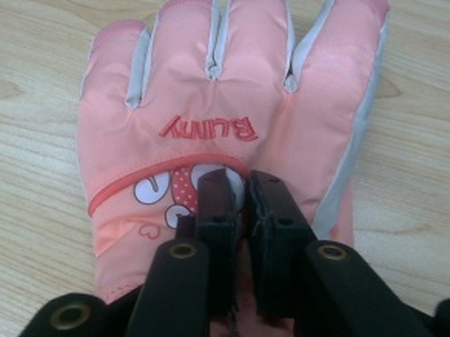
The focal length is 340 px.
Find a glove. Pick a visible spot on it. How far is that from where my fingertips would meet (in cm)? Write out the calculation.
Where the fingertips would meet: pixel (230, 210), depth ≈ 11.2 cm
Glove: pixel (208, 97), depth ≈ 10.4 cm
Forward = object depth - fingertip depth = 10.4 - 11.2 = -0.8 cm
Right of the fingertips ≈ -0.7 cm
Down from the fingertips ≈ -3.6 cm
Total distance = √(forward² + right² + down²) = √((-0.8)² + (-0.7)² + (-3.6)²) = 3.8 cm
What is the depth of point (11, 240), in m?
0.125
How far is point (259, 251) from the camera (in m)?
0.082
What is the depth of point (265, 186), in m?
0.092
